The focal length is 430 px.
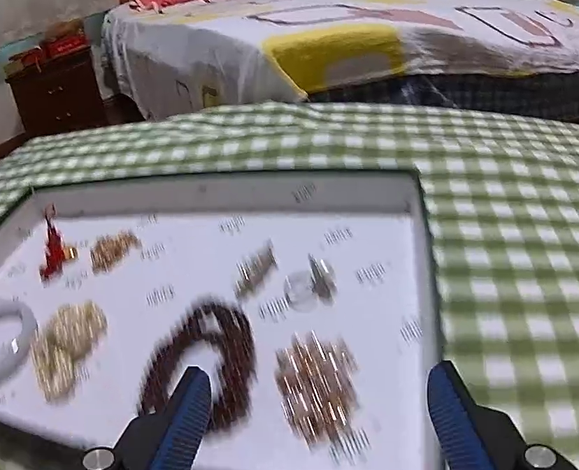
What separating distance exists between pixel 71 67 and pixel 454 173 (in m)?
2.09

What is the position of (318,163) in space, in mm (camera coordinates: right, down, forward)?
(24, -60, 358)

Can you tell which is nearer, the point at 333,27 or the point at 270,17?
the point at 333,27

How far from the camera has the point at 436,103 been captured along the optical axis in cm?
65.3

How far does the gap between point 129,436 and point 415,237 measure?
218mm

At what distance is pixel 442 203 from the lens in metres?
0.30

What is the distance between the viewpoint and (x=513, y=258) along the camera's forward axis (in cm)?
24.2

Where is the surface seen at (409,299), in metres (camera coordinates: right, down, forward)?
(0.065, 0.034, 0.223)

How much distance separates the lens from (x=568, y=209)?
10.97 inches

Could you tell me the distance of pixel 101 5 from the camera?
1.95m

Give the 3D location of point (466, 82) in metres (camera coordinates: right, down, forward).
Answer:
(0.310, -0.279, 0.682)

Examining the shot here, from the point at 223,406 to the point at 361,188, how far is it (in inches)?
6.67

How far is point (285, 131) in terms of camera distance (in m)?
0.40

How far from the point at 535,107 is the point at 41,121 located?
6.940 ft

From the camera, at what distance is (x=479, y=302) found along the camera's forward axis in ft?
0.71

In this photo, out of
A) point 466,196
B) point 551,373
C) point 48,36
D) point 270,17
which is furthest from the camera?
point 48,36

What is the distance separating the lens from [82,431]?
177 millimetres

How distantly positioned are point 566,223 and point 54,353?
345mm

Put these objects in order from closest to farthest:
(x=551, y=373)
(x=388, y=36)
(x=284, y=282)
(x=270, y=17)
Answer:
(x=551, y=373) < (x=284, y=282) < (x=388, y=36) < (x=270, y=17)

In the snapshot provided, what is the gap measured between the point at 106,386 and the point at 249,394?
7.9 centimetres

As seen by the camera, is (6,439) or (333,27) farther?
(333,27)

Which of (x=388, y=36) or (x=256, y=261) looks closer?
(x=256, y=261)

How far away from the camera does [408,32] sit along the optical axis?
0.60 m
